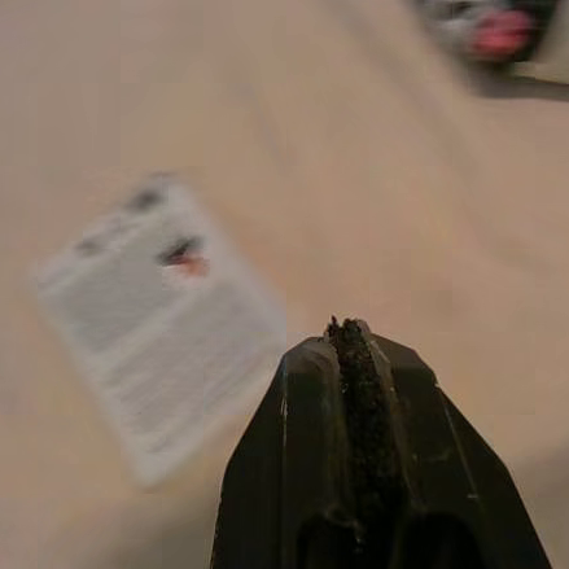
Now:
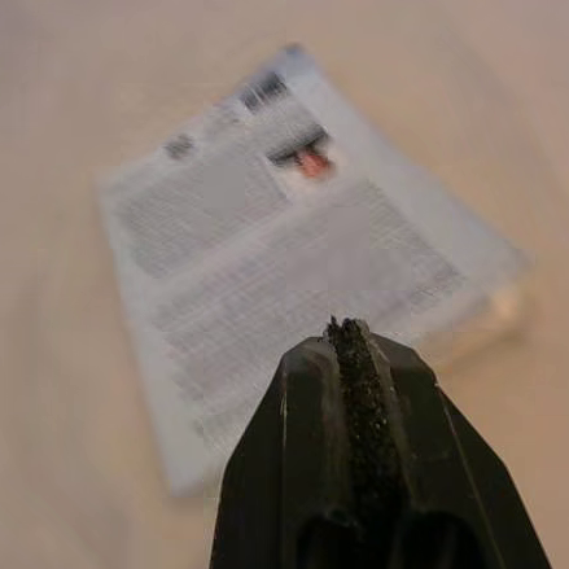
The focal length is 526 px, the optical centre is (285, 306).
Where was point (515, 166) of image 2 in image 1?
[310, 259]
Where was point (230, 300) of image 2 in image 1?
[152, 365]
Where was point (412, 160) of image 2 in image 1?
[251, 256]
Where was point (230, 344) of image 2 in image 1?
[158, 394]
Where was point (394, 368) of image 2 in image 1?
on the gripper
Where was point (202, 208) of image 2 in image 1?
[119, 296]
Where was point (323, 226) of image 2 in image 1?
[202, 309]
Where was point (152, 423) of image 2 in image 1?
[120, 447]
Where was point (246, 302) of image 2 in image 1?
[163, 366]
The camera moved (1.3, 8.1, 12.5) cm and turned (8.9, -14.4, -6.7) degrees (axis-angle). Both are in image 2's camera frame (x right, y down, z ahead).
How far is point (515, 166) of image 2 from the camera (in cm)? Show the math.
Same point in image 1: (310, 259)
Lens distortion: small
With the camera's turn undone = (310, 259) rotated by (-8.9, 14.4, 6.7) degrees = (448, 352)
Parallax in y = 352 - 166 = 186 px
Pixels from centre = 352 - 306 = 46 px
Depth = (focal length · move down - pixels from centre · move ahead) / parallax = (526 · 8.1 - 46 · 12.5) / 186 = (4260.6 - 575) / 186 = 3685.6 / 186 = 19.8 cm
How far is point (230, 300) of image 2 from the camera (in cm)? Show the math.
Same point in image 1: (152, 365)
Lens distortion: small
With the camera's turn undone = (152, 365) rotated by (-8.9, 14.4, 6.7) degrees = (274, 438)
Parallax in y = 438 - 300 = 138 px
Pixels from centre = 438 - 306 = 132 px
Depth = (focal length · move down - pixels from centre · move ahead) / parallax = (526 · 8.1 - 132 · 12.5) / 138 = (4260.6 - 1650) / 138 = 2610.6 / 138 = 18.9 cm
